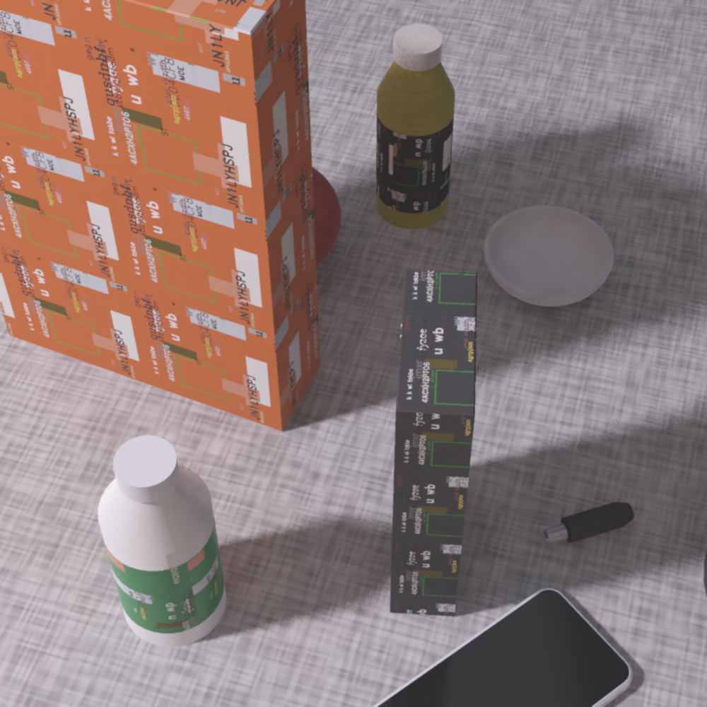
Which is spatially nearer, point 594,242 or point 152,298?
point 152,298

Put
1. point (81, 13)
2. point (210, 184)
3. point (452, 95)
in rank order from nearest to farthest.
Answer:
point (81, 13) → point (210, 184) → point (452, 95)

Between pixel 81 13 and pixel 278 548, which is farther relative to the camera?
pixel 278 548

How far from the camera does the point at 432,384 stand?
609 millimetres

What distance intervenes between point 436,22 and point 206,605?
55.1 cm

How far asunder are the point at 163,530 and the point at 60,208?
200 millimetres

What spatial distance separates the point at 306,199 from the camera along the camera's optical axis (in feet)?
2.39

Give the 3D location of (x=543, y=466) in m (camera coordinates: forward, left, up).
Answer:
(0.801, -0.112, -0.066)

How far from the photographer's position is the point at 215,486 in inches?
31.25

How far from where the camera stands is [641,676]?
715 millimetres

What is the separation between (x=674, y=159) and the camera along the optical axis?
97.0 centimetres

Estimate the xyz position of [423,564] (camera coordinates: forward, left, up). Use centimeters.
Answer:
(69.8, -3.6, -10.8)

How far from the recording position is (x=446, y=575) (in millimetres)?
705

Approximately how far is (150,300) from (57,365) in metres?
0.11

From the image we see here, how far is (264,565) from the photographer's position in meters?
0.76

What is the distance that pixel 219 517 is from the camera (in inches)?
30.71

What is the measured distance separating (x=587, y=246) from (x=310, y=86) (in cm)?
26.0
